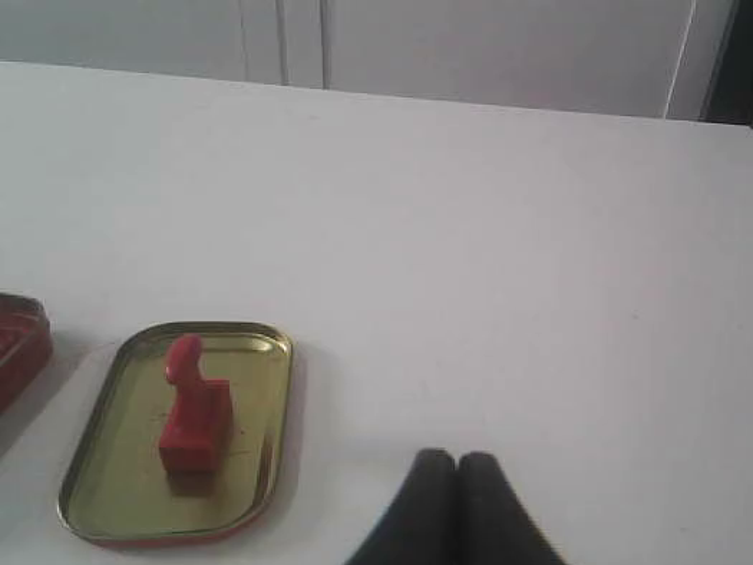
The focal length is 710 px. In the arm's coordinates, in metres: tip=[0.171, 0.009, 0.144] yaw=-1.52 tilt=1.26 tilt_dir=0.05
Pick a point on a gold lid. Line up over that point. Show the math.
Gold lid: at (122, 495)
Spot straight below the gripper: below the picture
Error right in the picture ~ -0.142 m
Error up in the picture ~ 0.120 m
Picture right, in the arm's axes = (cos(yaw), sin(yaw)) = (cos(-1.52), sin(-1.52)) = (0.051, -0.999)
Picture up, in the arm's axes = (-sin(yaw), cos(yaw)) = (0.999, 0.051)
Move = error right * picture right + error up * picture up = -0.142 * (0.051, -0.999) + 0.120 * (0.999, 0.051) = (0.113, 0.148) m
Goal = tip + move = (0.171, 0.009) + (0.113, 0.148) = (0.284, 0.157) m
Distance to move = sqrt(0.113**2 + 0.148**2) = 0.186 m
Lined up already (within 0.02 m)? 0.186 >= 0.02, so no
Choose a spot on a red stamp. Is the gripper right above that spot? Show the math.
Red stamp: at (187, 416)
Spot straight below the gripper: below the picture
Error right in the picture ~ -0.119 m
Error up in the picture ~ 0.148 m
Picture right, in the arm's axes = (cos(yaw), sin(yaw)) = (cos(-1.52), sin(-1.52)) = (0.051, -0.999)
Picture up, in the arm's axes = (-sin(yaw), cos(yaw)) = (0.999, 0.051)
Move = error right * picture right + error up * picture up = -0.119 * (0.051, -0.999) + 0.148 * (0.999, 0.051) = (0.142, 0.126) m
Goal = tip + move = (0.171, 0.009) + (0.142, 0.126) = (0.313, 0.135) m
Distance to move = sqrt(0.142**2 + 0.126**2) = 0.190 m
Lined up (within 0.02 m)? 0.190 >= 0.02, so no
